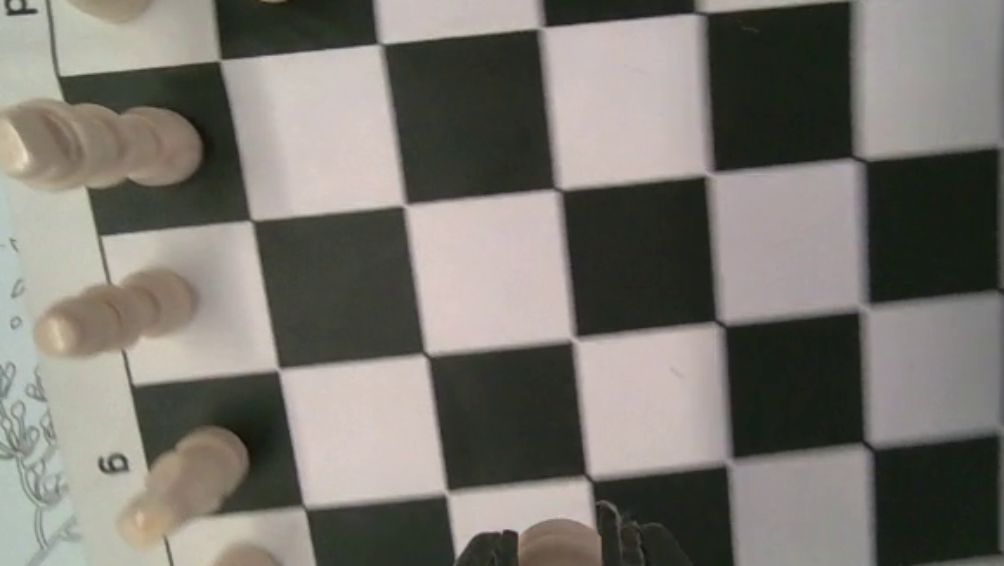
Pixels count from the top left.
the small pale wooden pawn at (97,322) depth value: 15 cm
